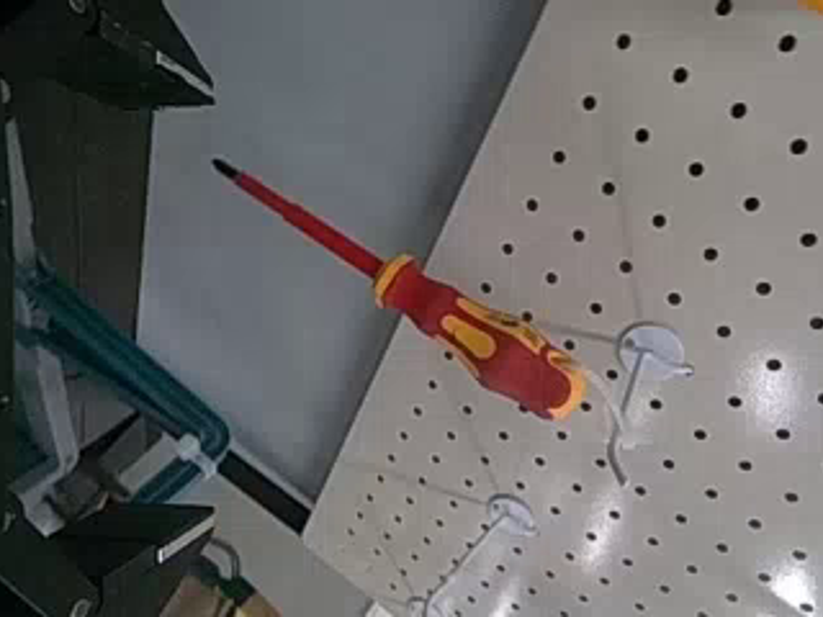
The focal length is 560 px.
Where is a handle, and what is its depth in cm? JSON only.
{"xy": [518, 366], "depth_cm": 22.6}
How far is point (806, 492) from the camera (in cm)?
29.4
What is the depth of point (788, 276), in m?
0.253
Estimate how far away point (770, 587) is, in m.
0.330
